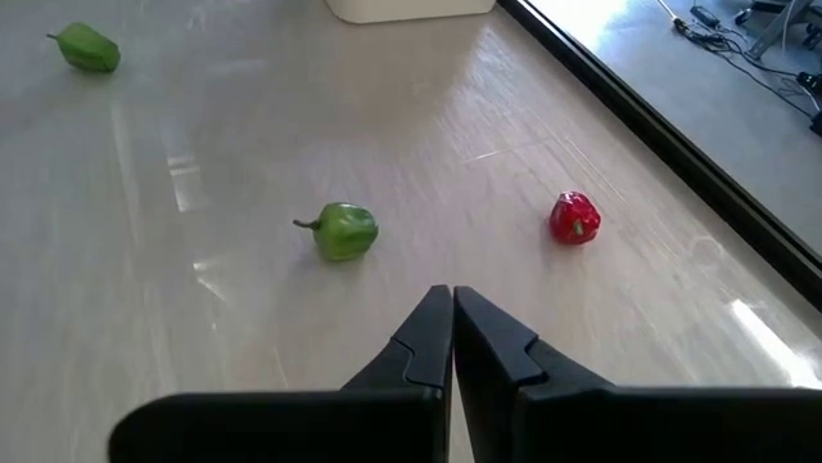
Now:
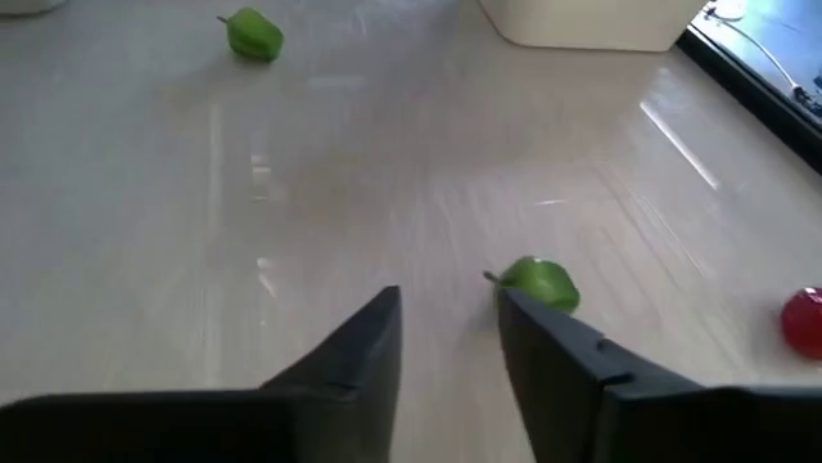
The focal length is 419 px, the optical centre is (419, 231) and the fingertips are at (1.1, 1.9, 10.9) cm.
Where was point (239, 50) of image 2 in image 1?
[76, 64]
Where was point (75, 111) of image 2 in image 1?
out of view
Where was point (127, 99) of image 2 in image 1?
out of view
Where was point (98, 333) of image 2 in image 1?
out of view
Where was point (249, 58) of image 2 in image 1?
[88, 71]
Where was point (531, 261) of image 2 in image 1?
[337, 206]
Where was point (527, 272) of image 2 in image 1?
[331, 215]
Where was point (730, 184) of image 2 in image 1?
[528, 121]
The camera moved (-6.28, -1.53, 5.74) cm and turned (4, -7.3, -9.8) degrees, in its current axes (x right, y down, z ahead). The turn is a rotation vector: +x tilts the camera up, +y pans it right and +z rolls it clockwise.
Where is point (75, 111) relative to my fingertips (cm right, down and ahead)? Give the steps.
Same point in image 1: out of view, so can't triangulate
Depth ≈ 22.3 cm
Right of the camera ≈ -18.6 cm
Down from the camera ≈ -6.5 cm
Offset = (right, down, depth) − fingertips = (-18.6, -6.5, 22.3) − (1.1, 1.9, 10.9) = (-19.7, -8.4, 11.4) cm
Between the fingers? no
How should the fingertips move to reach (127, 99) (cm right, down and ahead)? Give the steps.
Same point in image 1: out of view, so can't triangulate
Depth ≈ 23.5 cm
Right of the camera ≈ -16.6 cm
Down from the camera ≈ -7.5 cm
Offset = (right, down, depth) − fingertips = (-16.6, -7.5, 23.5) − (1.1, 1.9, 10.9) = (-17.7, -9.4, 12.6) cm
Between the fingers? no
